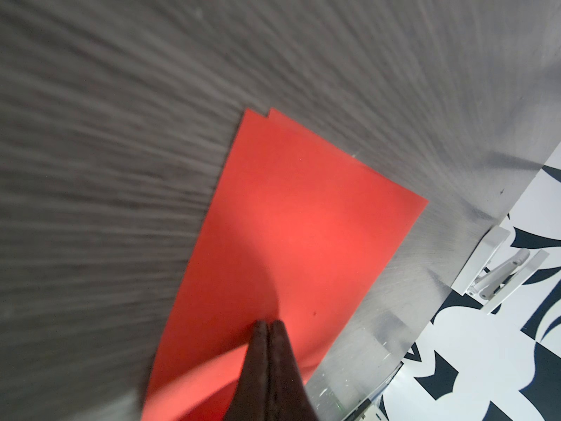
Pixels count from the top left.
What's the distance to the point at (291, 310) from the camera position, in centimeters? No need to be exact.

roughly 11 cm

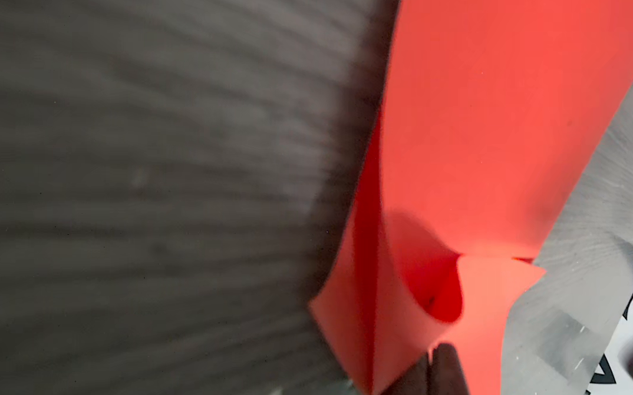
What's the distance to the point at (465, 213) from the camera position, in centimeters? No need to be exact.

roughly 8 cm

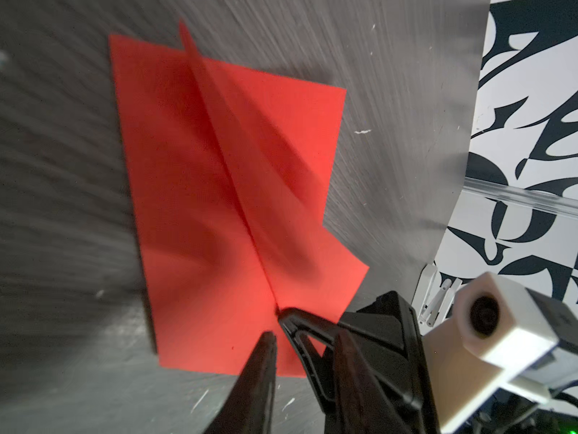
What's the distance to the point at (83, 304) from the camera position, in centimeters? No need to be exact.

roughly 8 cm

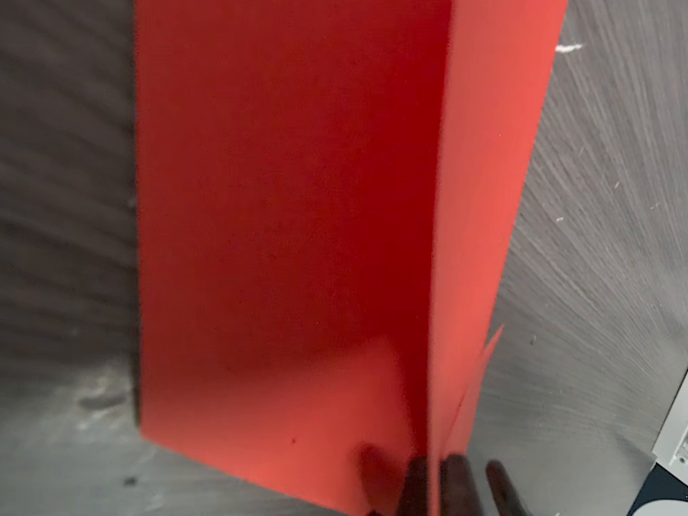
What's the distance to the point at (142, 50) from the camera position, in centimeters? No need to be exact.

roughly 7 cm

